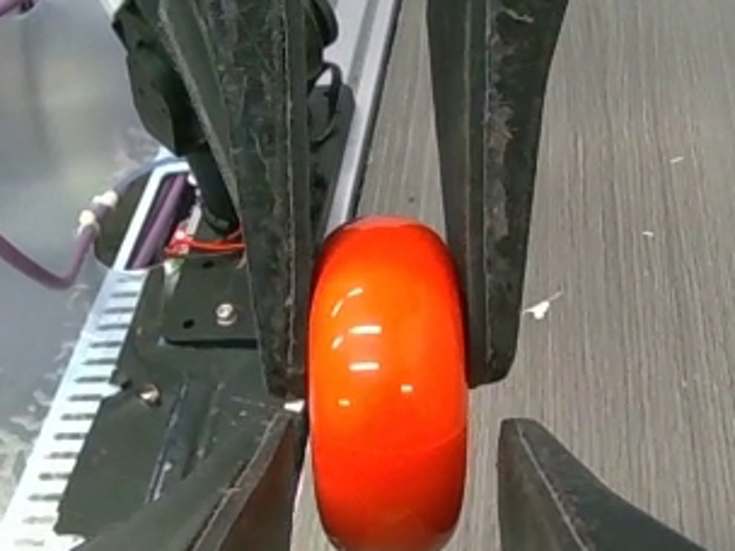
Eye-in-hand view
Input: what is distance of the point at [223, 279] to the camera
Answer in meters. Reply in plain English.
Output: 0.485 m or so.
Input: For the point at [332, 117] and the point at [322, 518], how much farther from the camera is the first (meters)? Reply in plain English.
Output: 0.433 m more distance.
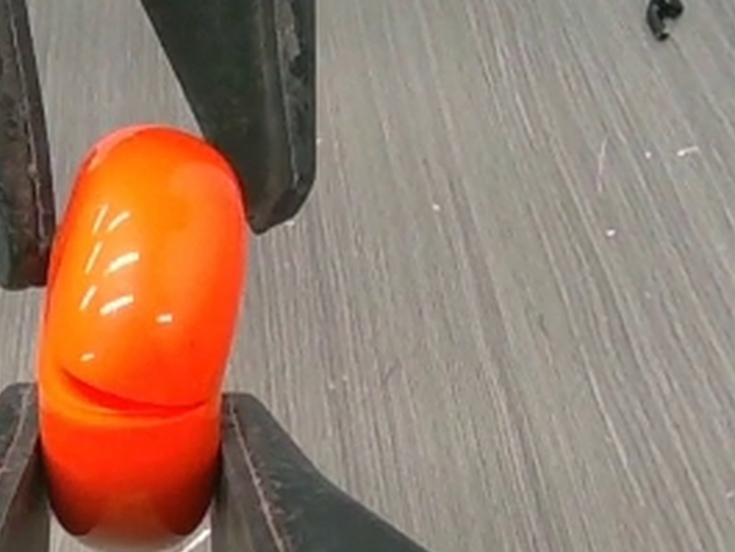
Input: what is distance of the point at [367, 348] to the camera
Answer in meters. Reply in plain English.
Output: 0.439 m or so.
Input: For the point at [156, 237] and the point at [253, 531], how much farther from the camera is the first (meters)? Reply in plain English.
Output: 0.021 m more distance.
